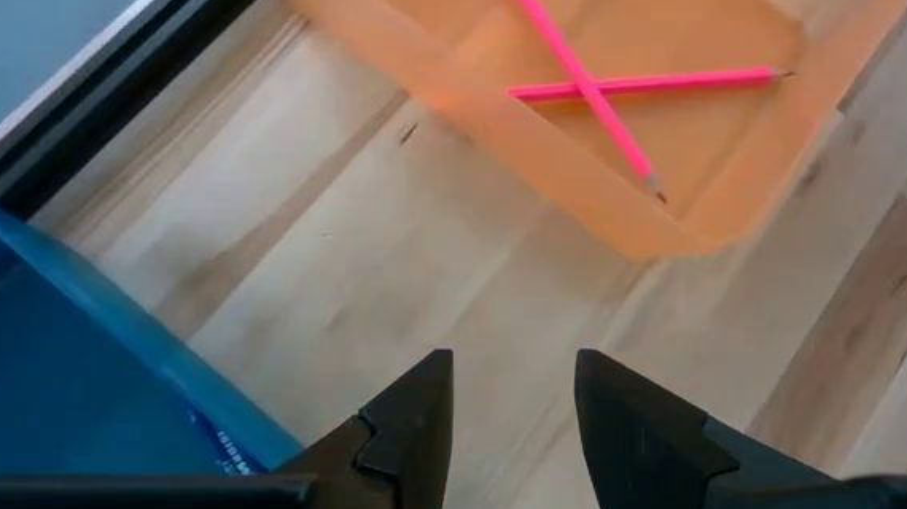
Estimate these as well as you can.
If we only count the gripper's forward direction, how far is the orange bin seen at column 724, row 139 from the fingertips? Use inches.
Estimated 7.1 inches.
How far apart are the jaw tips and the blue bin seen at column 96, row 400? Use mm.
Looks like 212 millimeters.
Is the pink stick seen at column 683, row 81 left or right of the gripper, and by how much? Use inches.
3.7 inches to the right to line up with the pink stick seen at column 683, row 81.
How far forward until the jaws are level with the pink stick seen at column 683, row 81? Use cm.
Approx. 18.3 centimeters.
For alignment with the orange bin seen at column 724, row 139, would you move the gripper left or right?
Confirmed: right.
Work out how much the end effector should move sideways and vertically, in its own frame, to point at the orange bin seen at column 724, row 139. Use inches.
To line the gripper up with the orange bin seen at column 724, row 139 in its own frame, it should move 4.6 inches to the right and 1.4 inches up.
